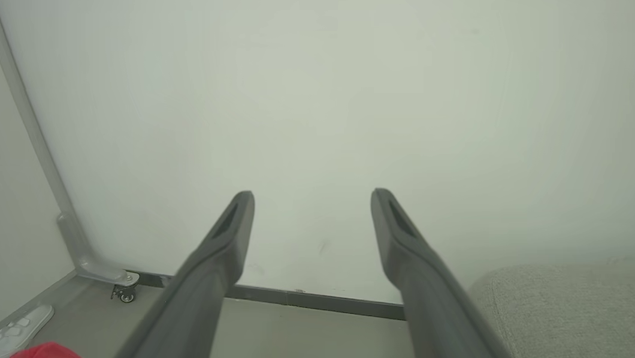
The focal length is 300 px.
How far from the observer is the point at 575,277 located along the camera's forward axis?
1.027 ft

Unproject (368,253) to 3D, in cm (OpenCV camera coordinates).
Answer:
(10.3, 15.3, 60.7)

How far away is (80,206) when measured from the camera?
28.30 inches

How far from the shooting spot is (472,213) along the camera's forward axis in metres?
0.529

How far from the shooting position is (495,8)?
403 mm

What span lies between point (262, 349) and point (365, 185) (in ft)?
1.327

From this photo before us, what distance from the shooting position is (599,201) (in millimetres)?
480

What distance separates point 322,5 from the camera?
0.441m

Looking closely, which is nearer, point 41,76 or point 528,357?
point 528,357

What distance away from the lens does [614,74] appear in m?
0.405

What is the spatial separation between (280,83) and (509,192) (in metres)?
0.417

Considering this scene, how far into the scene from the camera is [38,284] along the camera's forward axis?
2.116 feet

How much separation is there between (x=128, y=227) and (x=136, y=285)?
19.5cm

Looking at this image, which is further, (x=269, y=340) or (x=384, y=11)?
(x=269, y=340)

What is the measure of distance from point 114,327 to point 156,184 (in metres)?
0.365

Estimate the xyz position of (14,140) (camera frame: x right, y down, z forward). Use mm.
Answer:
(-670, -88, 595)

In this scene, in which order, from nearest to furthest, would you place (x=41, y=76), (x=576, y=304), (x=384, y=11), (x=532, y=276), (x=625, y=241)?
(x=576, y=304) < (x=532, y=276) < (x=384, y=11) < (x=625, y=241) < (x=41, y=76)

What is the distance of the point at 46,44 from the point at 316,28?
0.554 meters

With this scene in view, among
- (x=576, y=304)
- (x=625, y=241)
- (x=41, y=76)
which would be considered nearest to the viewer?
(x=576, y=304)

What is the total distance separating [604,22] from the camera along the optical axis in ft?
1.263

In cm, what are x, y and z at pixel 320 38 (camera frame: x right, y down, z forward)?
(0.4, -21.4, 46.0)

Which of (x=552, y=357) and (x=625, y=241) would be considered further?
(x=625, y=241)

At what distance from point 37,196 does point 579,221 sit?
1102 mm
